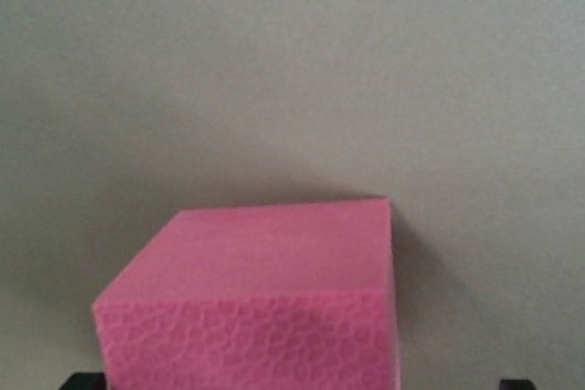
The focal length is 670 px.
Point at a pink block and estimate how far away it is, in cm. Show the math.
Pixel: (247, 329)
Edge pixels: (110, 381), (397, 365)
Size in pixels = sqrt((397 - 110)^2 + (381 - 365)^2) = 287 px
Real size ≈ 5.8 cm
Distance = focal length * real size / size in pixels = 670 * 5.8 / 287 = 13.5 cm
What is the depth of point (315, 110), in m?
0.180
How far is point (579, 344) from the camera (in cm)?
19.4
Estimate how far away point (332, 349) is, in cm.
13.0
